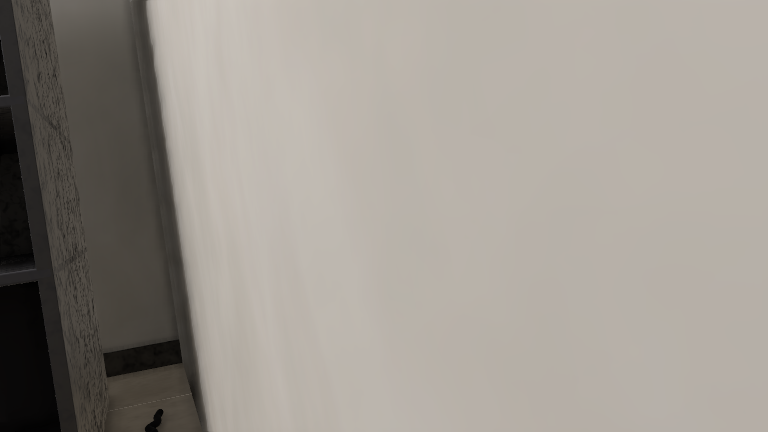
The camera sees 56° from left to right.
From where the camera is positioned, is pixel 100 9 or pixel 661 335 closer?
pixel 661 335

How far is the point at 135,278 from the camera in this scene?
106.37 inches

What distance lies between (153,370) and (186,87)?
6.686 ft

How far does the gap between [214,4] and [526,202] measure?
1.492 ft

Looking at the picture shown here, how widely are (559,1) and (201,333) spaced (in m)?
1.258

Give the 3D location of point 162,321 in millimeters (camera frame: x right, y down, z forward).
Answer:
(-837, 399, 2733)

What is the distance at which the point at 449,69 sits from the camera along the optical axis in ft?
0.571

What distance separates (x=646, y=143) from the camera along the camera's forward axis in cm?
11.1

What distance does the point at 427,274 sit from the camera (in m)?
0.207

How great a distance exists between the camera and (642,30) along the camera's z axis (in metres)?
0.109

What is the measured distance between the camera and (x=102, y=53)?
104.79 inches

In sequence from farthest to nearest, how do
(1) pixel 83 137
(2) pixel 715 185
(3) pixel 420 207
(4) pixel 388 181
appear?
(1) pixel 83 137, (4) pixel 388 181, (3) pixel 420 207, (2) pixel 715 185

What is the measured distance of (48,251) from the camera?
1420mm

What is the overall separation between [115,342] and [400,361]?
267.0 centimetres

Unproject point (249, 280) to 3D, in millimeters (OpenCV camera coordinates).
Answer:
(-107, 51, 577)

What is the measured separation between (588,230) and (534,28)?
0.040 metres

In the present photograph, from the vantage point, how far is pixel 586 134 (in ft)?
0.412

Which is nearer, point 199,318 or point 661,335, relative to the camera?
point 661,335

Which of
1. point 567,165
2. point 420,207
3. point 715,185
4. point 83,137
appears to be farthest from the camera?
point 83,137

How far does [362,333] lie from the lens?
0.281 meters

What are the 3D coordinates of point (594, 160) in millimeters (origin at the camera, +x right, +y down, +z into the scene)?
(36, -10, 125)

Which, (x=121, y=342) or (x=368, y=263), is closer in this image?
(x=368, y=263)

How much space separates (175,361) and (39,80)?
4.495 feet
